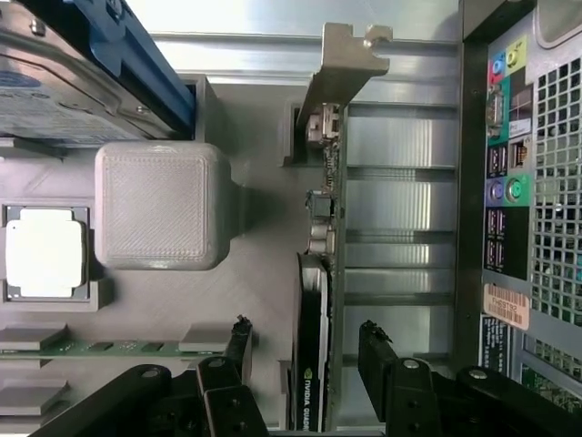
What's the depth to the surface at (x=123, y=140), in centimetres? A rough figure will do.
19 cm.

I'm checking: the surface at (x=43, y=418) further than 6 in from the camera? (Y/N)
Y.

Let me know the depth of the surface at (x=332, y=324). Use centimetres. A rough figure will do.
15 cm.

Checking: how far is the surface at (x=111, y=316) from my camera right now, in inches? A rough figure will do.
9 in.

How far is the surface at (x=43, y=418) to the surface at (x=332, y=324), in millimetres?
177 mm.

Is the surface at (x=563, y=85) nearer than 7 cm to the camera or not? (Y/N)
N.

